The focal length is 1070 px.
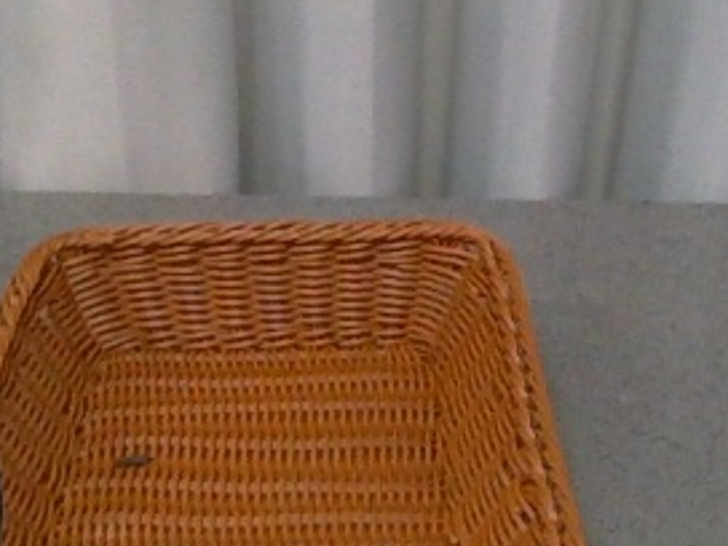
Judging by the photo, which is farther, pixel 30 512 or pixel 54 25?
pixel 54 25

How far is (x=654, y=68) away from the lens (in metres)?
0.698

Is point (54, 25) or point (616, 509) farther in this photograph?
point (54, 25)

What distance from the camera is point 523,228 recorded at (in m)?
0.687

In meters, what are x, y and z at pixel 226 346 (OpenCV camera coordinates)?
(-0.072, 0.038, 0.552)

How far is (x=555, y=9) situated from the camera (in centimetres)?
65.0

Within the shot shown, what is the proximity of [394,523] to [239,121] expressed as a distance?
1.149 ft

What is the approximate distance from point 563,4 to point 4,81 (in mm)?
360

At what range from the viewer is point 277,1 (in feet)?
2.184

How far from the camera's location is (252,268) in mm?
545

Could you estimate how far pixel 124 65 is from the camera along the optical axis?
65.7 cm

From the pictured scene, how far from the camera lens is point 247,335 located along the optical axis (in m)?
0.552

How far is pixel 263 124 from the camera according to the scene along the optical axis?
0.717 meters

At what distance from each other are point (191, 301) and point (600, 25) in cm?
32.0

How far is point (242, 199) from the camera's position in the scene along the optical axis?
719 mm

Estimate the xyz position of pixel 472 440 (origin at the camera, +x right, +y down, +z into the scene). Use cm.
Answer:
(4.6, 7.2, 46.6)

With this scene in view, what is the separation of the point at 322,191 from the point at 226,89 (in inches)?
3.87

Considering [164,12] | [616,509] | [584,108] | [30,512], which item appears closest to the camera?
[30,512]

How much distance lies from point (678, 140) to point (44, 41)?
0.417m

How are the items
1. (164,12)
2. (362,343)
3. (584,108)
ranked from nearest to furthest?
(362,343) < (164,12) < (584,108)

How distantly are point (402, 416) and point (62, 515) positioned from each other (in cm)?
16.0

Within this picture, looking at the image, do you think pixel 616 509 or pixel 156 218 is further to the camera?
pixel 156 218

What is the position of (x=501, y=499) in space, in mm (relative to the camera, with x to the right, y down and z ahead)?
(53, 87, 419)
